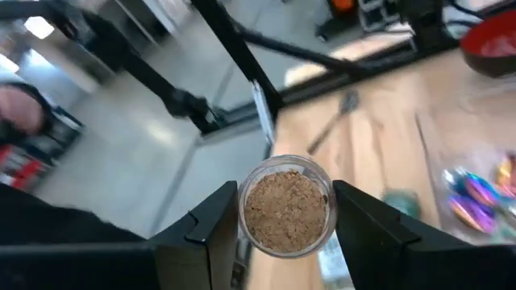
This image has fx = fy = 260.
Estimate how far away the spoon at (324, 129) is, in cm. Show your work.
Physical size ~ 16.7 cm
Opposite edges: (307, 149), (357, 93)
Size in the image = sqrt((357 - 307)**2 + (149 - 93)**2) = 75 px
Distance from the camera = focal length * physical size / size in the image = 260 * 16.7 / 75 = 57.9 cm
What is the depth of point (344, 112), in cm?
55.6
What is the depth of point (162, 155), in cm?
290.7
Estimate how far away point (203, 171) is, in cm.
222.5
